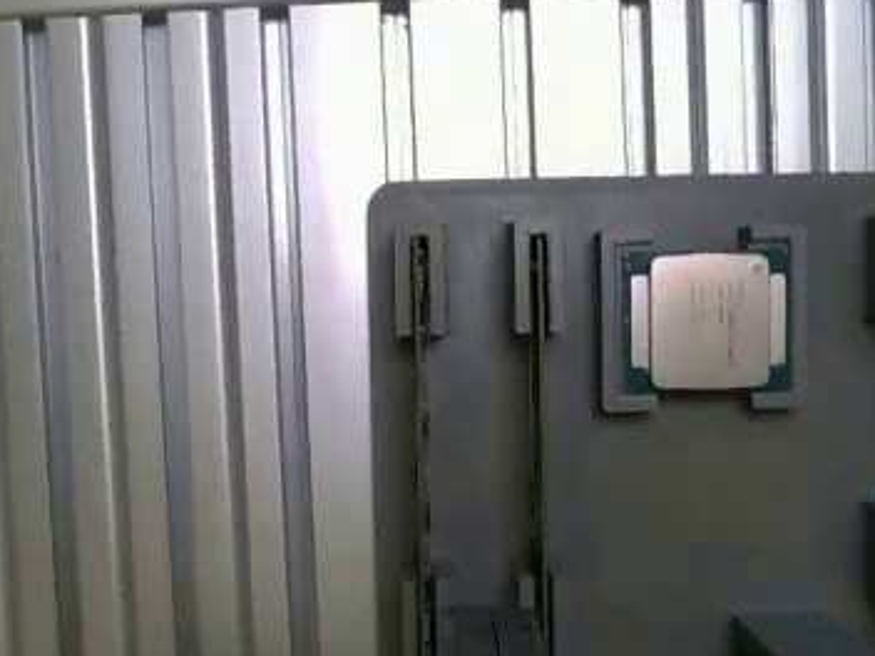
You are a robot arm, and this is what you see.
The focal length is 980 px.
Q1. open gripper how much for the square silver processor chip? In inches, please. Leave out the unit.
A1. 1.5

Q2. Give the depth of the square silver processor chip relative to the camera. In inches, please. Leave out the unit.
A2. 12.0

